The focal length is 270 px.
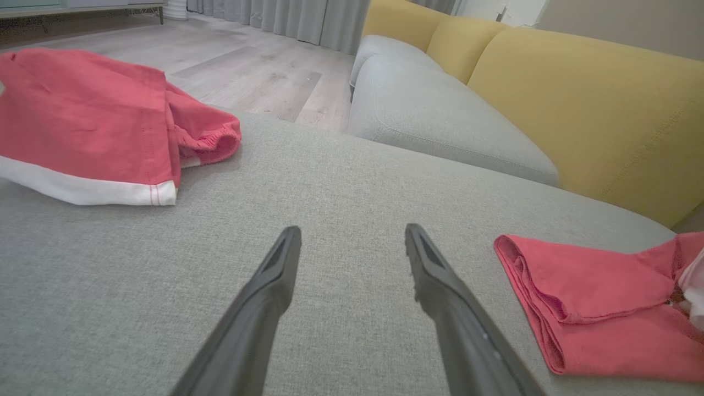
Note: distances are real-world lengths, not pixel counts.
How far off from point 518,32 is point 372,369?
5.274ft

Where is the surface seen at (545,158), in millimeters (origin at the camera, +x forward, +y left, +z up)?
(760, -556, 150)

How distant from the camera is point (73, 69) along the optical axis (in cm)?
20.8

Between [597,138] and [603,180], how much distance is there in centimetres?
11.8

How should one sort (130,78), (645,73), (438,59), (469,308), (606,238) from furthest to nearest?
(438,59), (645,73), (606,238), (130,78), (469,308)

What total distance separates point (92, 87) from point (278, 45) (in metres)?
3.052

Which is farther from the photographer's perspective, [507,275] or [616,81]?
[616,81]

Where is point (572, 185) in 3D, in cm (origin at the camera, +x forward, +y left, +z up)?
(73.5, -61.7, 6.9)

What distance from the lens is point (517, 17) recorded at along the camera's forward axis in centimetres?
175.7

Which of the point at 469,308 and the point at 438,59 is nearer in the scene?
the point at 469,308

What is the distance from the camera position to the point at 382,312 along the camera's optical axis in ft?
0.653

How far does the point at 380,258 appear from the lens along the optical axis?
0.235 metres

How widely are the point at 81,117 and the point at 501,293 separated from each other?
37.5 cm

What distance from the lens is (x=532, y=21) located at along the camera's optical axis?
5.222 ft

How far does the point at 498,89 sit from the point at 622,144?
2.359ft

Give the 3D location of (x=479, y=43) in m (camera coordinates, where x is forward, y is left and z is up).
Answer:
(1.512, -0.735, 0.957)

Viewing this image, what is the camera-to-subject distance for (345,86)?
2.141 meters

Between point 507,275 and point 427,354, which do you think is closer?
point 427,354

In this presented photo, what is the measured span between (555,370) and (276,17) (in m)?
4.030

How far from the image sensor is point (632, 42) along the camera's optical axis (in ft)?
3.117

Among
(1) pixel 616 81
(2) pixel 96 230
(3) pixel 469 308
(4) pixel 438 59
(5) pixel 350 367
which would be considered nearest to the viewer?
(3) pixel 469 308

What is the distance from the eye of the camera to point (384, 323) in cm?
19.4

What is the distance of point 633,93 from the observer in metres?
0.624
